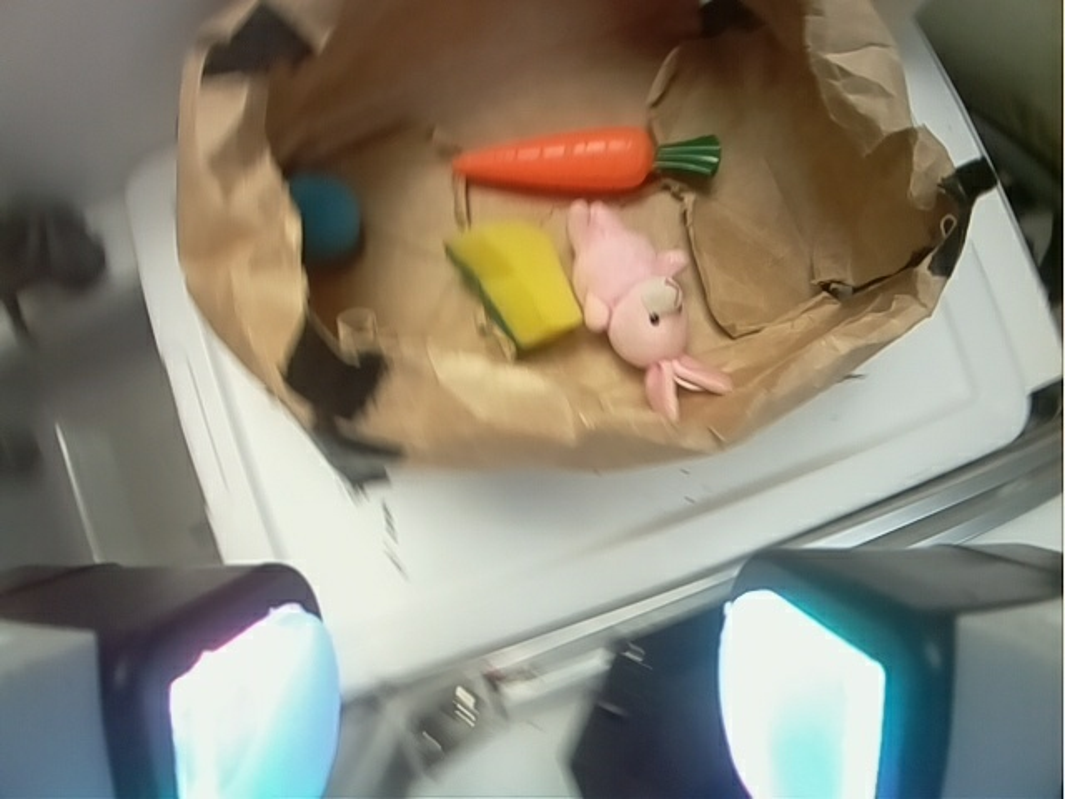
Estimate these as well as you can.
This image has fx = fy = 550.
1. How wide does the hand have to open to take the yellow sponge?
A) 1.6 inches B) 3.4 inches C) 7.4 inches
A
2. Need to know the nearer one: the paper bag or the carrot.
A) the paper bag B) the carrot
A
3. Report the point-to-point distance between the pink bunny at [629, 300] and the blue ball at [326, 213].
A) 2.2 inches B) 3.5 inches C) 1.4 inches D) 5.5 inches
D
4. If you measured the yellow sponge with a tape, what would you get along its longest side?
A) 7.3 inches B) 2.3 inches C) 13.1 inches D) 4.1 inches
B
